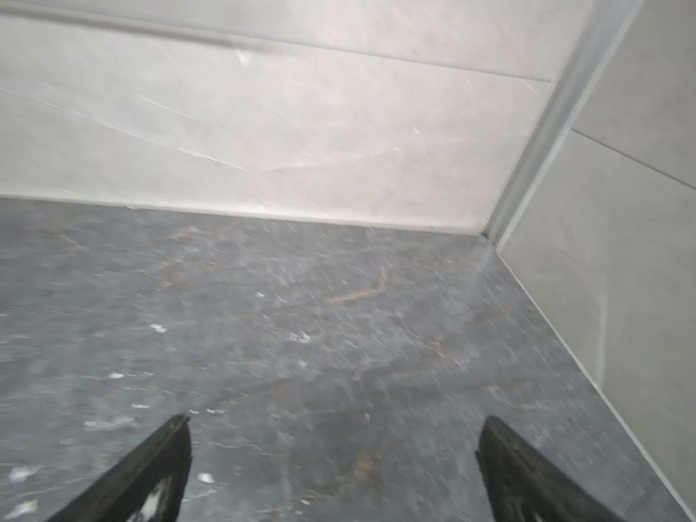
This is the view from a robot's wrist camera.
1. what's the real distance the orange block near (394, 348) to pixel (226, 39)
This image doesn't seem to have an orange block in it.
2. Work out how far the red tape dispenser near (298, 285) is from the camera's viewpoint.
No red tape dispenser in view, so I can't say.
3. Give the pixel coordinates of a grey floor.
(299, 316)
